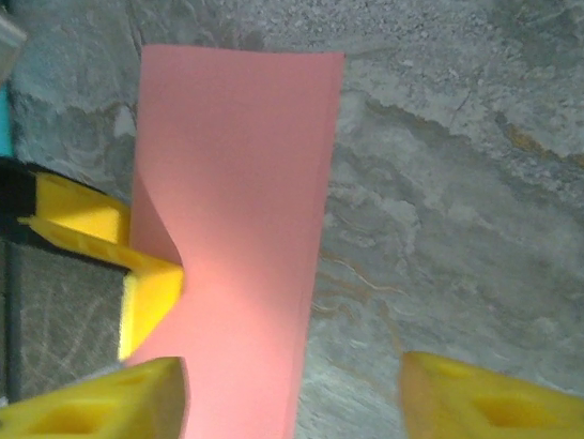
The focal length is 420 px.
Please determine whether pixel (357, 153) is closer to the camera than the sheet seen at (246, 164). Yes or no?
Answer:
Yes.
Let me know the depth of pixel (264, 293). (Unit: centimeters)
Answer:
16.8 cm.
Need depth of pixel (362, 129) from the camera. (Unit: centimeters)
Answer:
14.3 cm.
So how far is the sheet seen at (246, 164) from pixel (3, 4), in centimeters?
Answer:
28.9 cm.
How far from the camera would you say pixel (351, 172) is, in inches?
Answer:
5.7 in.
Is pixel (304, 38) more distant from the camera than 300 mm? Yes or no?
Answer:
No.
